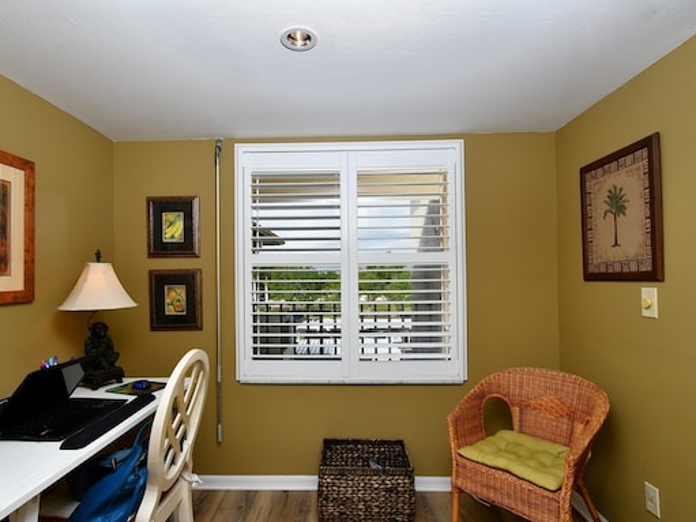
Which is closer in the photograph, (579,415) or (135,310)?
(579,415)

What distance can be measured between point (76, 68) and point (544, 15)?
1.90m

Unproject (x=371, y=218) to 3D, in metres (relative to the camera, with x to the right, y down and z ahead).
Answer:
(0.14, -0.27, 2.43)

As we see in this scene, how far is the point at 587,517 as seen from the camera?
2.12m

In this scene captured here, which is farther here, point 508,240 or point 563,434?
point 508,240

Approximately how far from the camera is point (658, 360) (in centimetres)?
170

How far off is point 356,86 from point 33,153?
5.33 feet

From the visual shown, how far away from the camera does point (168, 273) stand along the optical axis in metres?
2.42

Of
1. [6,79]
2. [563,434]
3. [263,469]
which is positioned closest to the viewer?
[6,79]

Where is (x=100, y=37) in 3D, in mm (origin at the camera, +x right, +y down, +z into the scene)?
(-952, -853, 1409)

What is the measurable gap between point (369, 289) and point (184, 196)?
1.37m

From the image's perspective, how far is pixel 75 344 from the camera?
80.6 inches

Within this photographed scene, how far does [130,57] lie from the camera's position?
1548 mm

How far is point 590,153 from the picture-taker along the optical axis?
2.15 metres

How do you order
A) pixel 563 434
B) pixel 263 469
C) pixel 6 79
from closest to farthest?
pixel 6 79 → pixel 563 434 → pixel 263 469

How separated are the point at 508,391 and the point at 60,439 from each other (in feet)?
6.99

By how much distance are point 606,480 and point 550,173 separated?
5.82ft

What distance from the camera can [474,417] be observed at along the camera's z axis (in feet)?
6.81

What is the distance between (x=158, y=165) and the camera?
8.08 ft

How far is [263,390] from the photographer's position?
2.41m

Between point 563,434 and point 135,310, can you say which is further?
point 135,310

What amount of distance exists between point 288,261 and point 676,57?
206cm

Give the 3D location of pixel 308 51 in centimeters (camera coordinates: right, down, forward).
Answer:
(-17, -85, 155)
